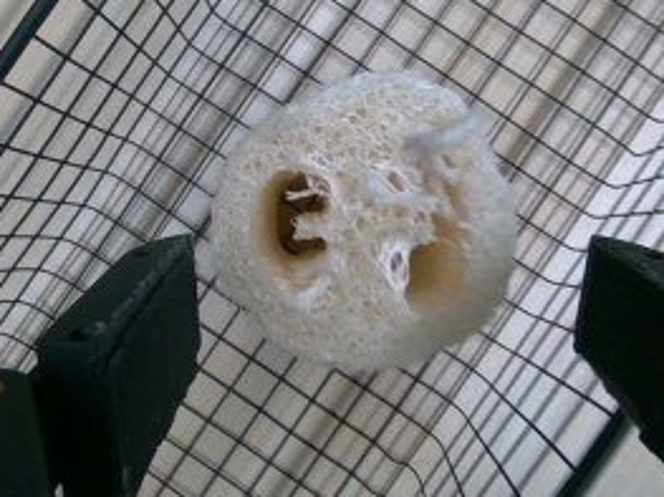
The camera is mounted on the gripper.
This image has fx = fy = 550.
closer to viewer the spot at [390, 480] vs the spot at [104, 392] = spot at [104, 392]
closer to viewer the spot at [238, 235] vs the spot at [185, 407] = spot at [238, 235]
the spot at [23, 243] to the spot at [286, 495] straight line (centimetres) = 12.5
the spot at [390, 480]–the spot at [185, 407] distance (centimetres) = 7.4
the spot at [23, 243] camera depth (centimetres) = 18.9
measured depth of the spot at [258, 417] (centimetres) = 19.0
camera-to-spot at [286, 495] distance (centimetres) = 19.0
